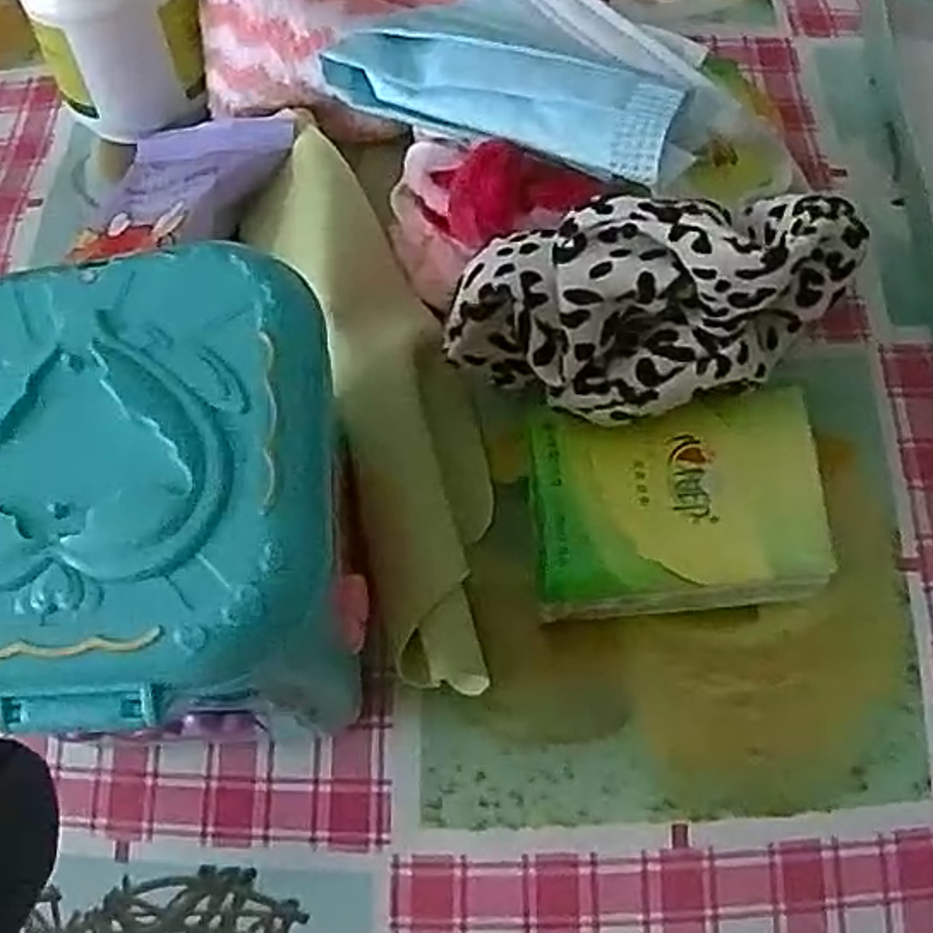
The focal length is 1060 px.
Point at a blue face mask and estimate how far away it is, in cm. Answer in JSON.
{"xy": [525, 83], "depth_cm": 21.9}
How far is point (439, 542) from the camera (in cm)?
21.6
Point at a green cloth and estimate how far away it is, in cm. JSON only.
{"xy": [388, 385], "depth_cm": 23.1}
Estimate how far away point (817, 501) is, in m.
0.218
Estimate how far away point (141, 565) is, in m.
0.150
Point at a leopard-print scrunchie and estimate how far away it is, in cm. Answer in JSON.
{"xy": [645, 300], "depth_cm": 20.0}
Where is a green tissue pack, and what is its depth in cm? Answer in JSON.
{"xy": [681, 496], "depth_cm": 22.0}
